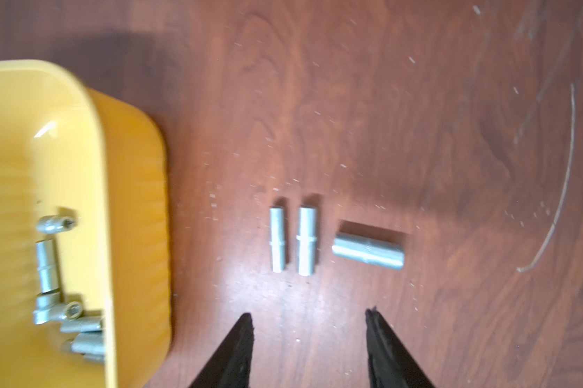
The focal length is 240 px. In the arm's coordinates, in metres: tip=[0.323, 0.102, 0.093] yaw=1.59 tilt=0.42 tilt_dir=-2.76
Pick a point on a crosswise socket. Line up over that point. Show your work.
Crosswise socket: at (367, 250)
Where the gripper would land: (333, 257)
Gap right in the image ≈ 0.024 m
Gap up in the image ≈ 0.011 m
Image right, in the arm's axes = (cos(yaw), sin(yaw)) = (cos(1.59), sin(1.59)) = (-0.019, 1.000)
Image up, in the arm's axes = (-sin(yaw), cos(yaw)) = (-1.000, -0.019)
Move = gap right · image right + gap up · image up = 0.024 · (-0.019, 1.000) + 0.011 · (-1.000, -0.019) = (-0.011, 0.024) m
New position = tip + move = (0.323, 0.102) + (-0.011, 0.024) = (0.312, 0.126) m
Length of the move = √((-0.011)² + 0.024²) = 0.026 m
Lined up before the move (within 0.02 m)? 0.026 ≥ 0.02, so no
